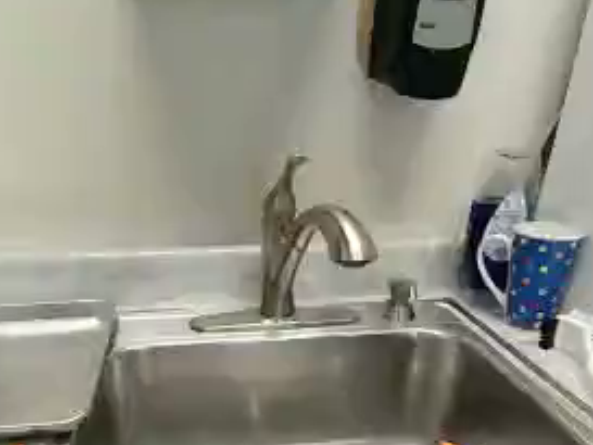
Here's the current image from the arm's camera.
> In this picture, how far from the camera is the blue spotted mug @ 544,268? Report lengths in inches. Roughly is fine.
31 in.
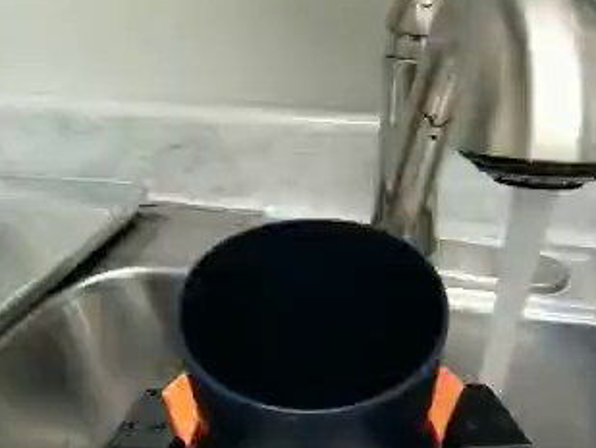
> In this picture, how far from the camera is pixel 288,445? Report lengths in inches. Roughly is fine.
4 in.
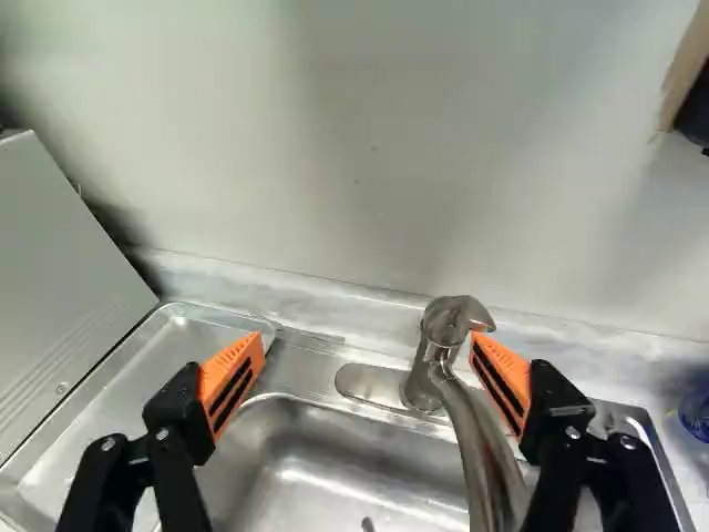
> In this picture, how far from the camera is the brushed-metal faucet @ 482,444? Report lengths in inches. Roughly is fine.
7 in.
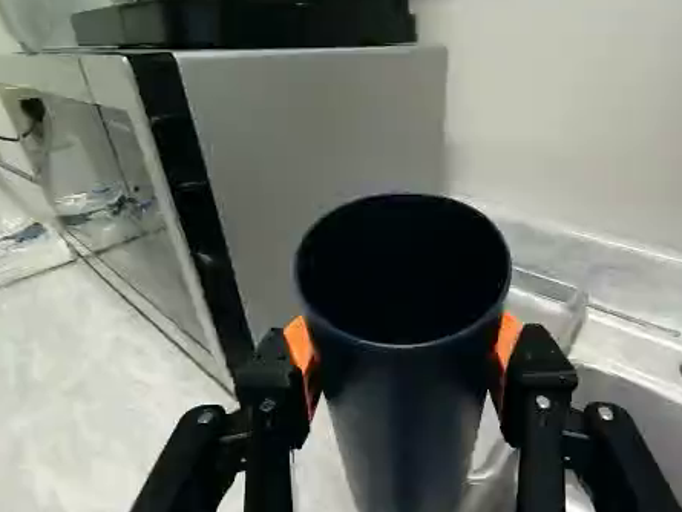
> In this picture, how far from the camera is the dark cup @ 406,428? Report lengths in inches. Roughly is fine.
5 in.
